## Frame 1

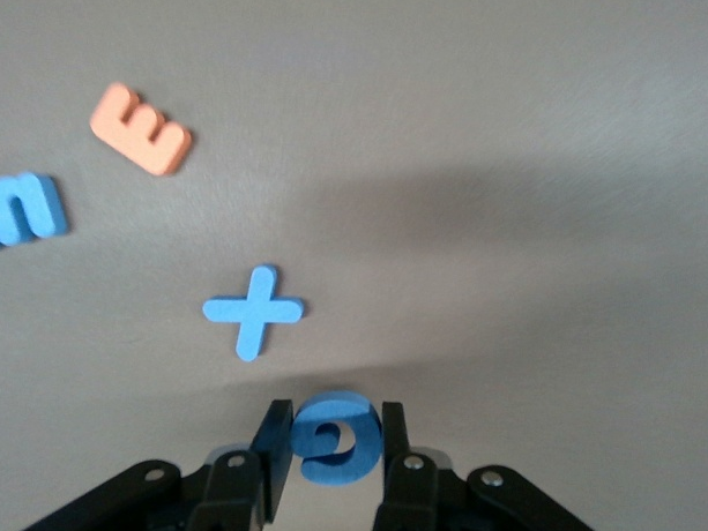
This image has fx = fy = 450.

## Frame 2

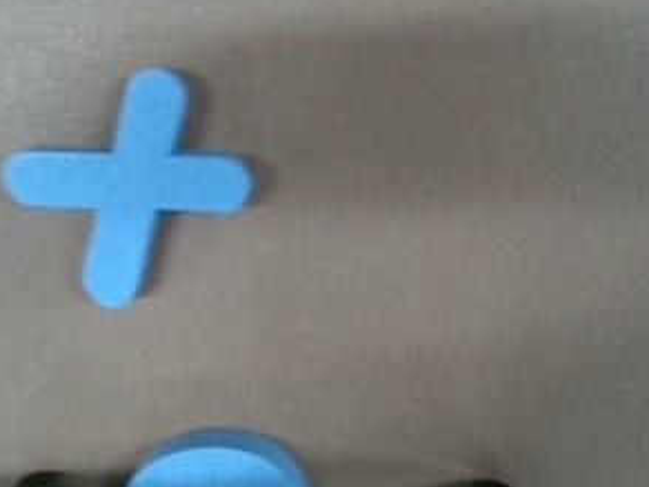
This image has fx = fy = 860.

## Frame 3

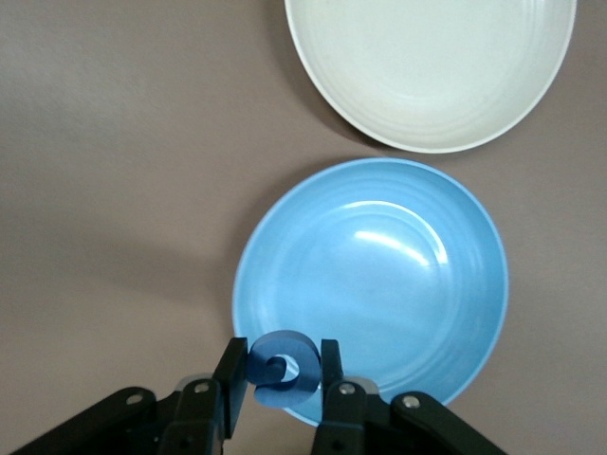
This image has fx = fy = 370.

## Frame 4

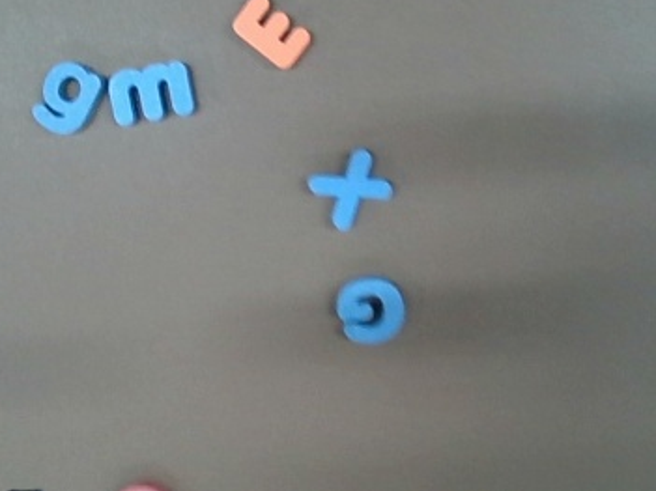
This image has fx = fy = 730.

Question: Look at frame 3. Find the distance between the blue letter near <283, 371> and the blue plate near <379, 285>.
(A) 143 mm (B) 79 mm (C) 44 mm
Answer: (A)

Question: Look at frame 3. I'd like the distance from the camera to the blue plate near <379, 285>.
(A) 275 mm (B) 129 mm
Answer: (A)

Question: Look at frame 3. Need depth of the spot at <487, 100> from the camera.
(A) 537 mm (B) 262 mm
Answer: (B)

